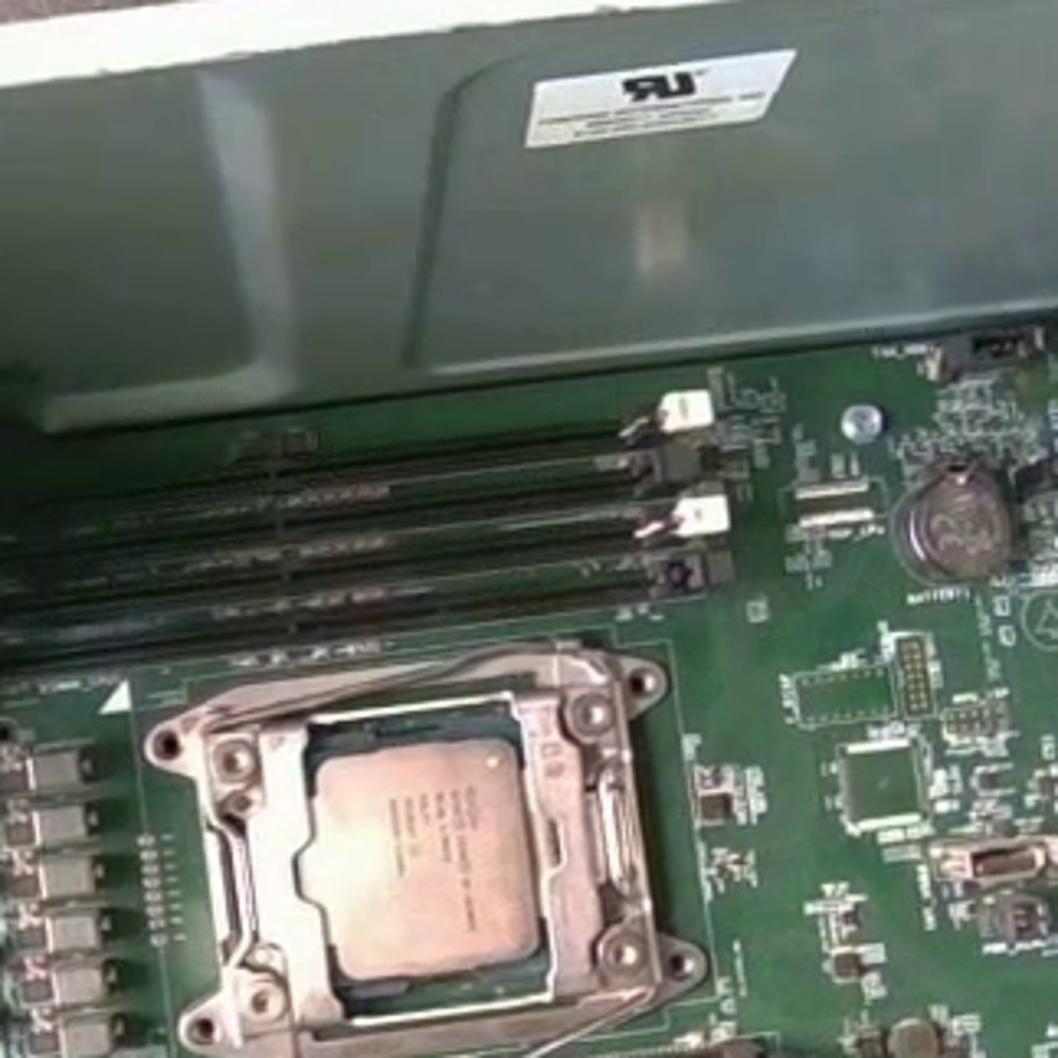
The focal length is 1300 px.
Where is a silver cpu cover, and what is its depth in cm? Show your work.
Pixel: (424, 856)
Endpoints: (212, 887), (640, 829)
Apparent span = √((640 - 212)² + (887 - 829)²) = 432 px
Physical span ≈ 8.3 cm
Depth = focal length × physical span / apparent span = 1300 × 8.3 / 432 = 25.0 cm
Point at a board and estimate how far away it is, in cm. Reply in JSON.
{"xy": [869, 715], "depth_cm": 25.9}
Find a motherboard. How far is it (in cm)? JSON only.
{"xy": [614, 764], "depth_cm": 25.2}
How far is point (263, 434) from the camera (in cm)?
26.0
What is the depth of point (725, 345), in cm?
25.9
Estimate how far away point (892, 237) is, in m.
0.213
